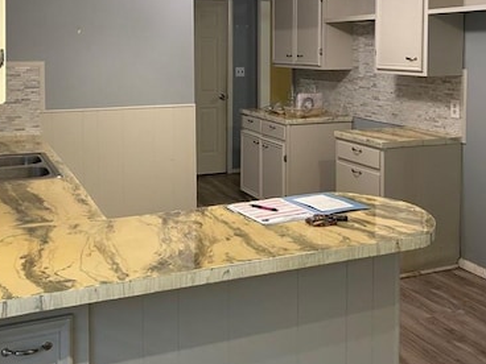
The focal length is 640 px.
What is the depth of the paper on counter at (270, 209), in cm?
208.8
